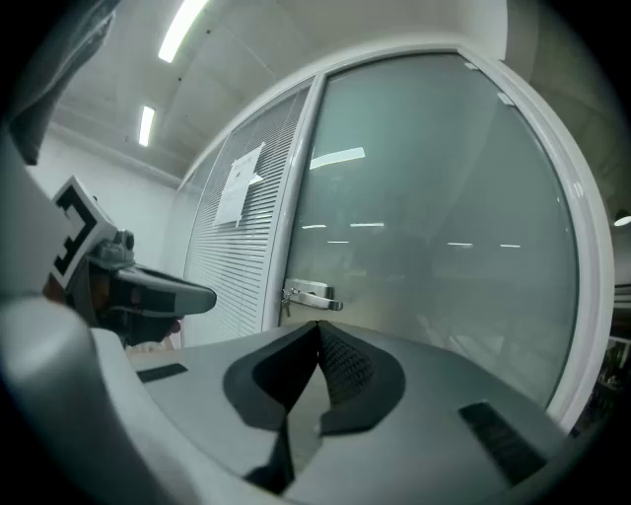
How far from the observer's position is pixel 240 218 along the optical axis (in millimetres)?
617

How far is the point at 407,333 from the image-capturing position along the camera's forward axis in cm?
28.0

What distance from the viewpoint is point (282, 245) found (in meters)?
0.476

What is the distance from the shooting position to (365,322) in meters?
0.331

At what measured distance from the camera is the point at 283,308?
1.505 feet

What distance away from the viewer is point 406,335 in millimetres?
280

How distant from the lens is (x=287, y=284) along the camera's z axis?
45.5cm

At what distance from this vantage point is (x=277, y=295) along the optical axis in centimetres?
46.2

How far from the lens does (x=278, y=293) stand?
46.3 cm
